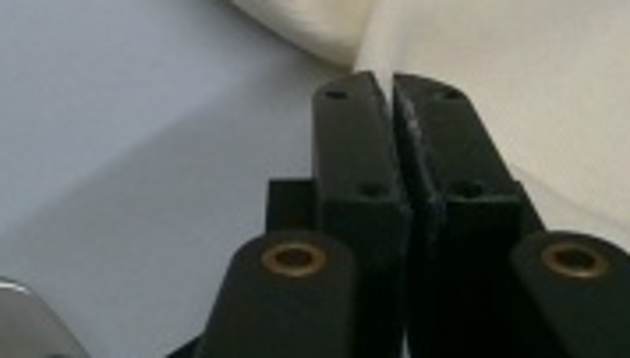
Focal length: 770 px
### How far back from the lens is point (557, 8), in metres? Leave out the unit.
0.137

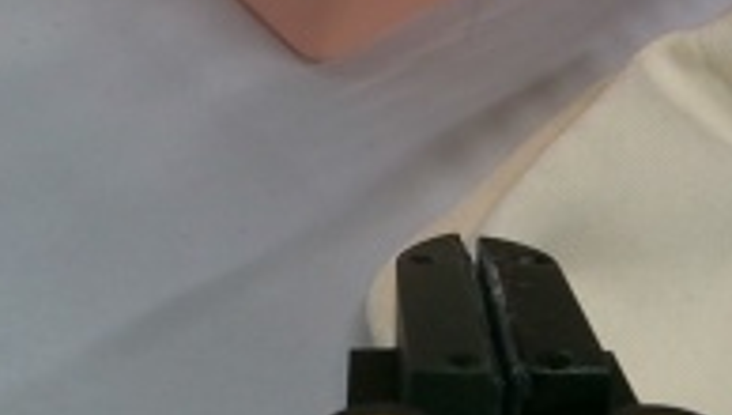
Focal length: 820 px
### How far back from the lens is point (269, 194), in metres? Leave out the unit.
0.143

